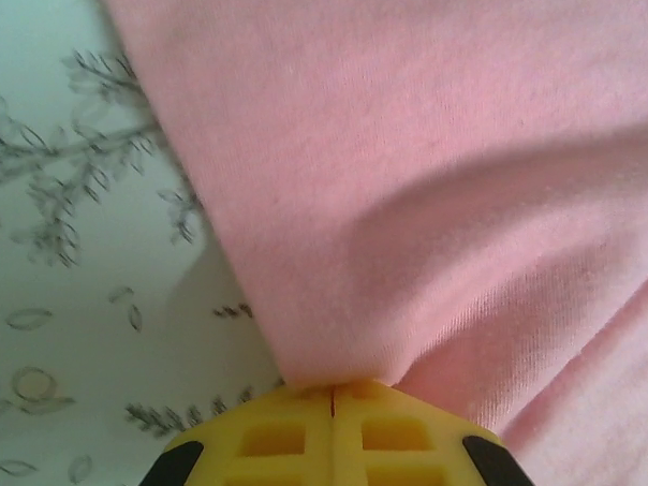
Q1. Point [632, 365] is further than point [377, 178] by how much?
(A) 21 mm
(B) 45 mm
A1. (A) 21 mm

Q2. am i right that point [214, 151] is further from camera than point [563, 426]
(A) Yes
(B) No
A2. (B) No

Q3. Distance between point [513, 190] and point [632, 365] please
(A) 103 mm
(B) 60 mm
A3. (B) 60 mm

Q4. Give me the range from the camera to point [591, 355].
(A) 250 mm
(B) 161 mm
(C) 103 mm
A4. (C) 103 mm

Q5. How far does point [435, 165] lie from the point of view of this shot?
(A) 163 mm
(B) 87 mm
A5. (B) 87 mm

